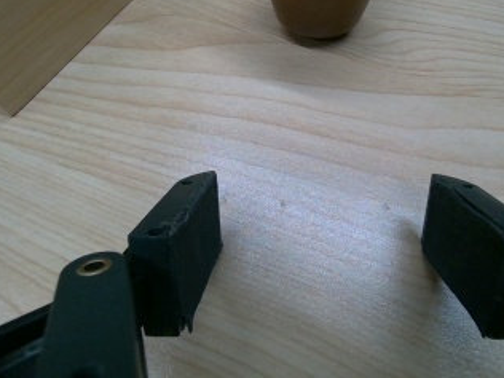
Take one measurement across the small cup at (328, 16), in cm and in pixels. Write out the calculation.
Actual size ≈ 3.3 cm
Endpoints: (278, 16), (359, 16)
Size in the image = 359 − 278 = 81 px
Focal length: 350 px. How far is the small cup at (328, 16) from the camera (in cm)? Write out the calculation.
Depth = focal length × actual size ÷ size in the image = 350 × 3.3 ÷ 81 = 14.3 cm
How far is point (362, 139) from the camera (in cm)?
12.6
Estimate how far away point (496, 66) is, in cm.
14.5
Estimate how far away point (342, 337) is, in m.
0.09
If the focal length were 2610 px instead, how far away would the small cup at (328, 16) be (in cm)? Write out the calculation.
Depth = focal length × actual size ÷ size in the image = 2610 × 3.3 ÷ 81 = 106.3 cm
